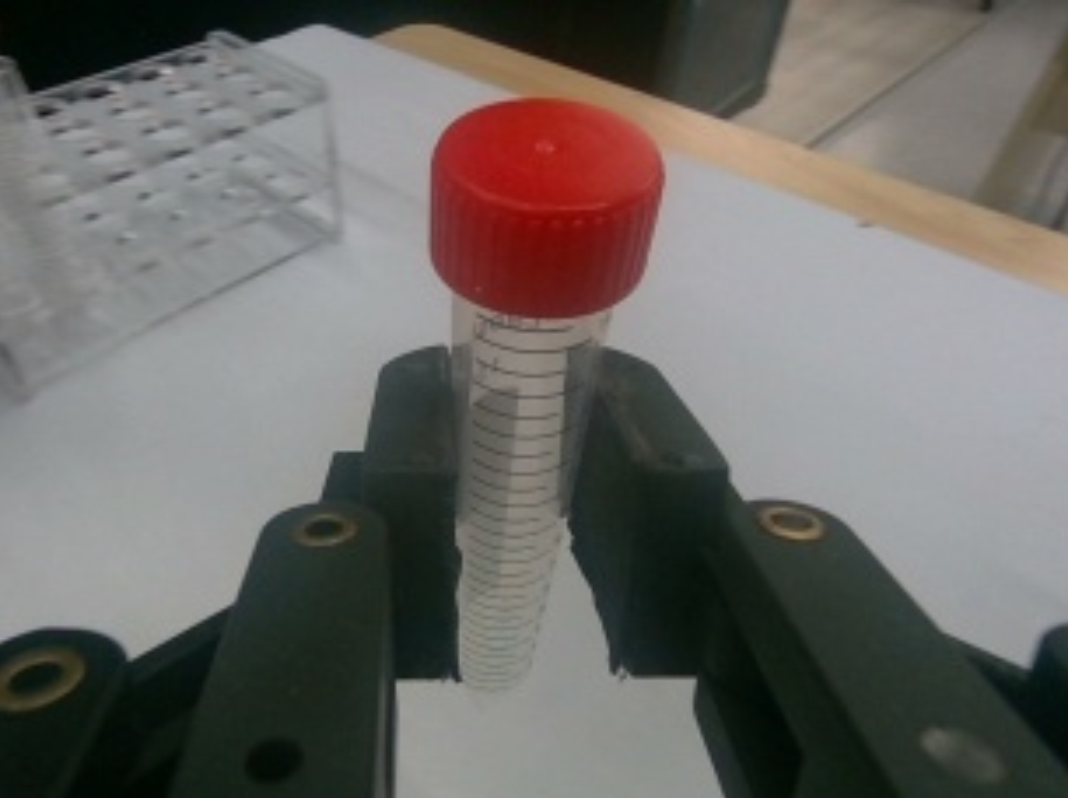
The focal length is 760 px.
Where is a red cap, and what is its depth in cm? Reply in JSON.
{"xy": [548, 173], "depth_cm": 5.7}
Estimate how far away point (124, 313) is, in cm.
29.7
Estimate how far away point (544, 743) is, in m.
0.195
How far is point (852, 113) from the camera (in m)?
2.044
